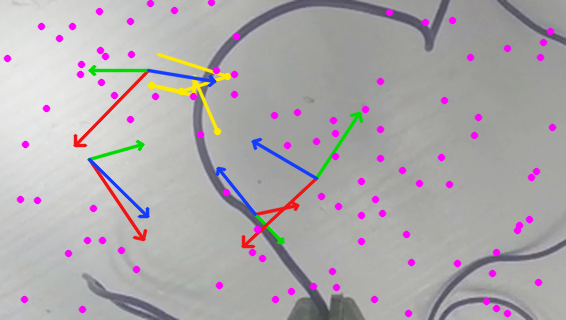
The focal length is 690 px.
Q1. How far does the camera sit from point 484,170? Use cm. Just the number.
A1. 21.3

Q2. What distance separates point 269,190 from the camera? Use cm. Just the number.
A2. 21.6

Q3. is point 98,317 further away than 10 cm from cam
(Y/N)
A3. Y.

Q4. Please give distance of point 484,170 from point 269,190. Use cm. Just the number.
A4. 6.8

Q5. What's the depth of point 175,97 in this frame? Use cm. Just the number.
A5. 20.7

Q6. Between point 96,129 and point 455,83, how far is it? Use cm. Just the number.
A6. 10.9

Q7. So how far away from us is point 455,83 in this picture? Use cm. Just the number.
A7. 20.5

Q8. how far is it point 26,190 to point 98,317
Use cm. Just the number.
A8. 4.9

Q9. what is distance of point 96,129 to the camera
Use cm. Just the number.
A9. 21.0

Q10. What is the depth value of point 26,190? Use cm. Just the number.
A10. 21.6

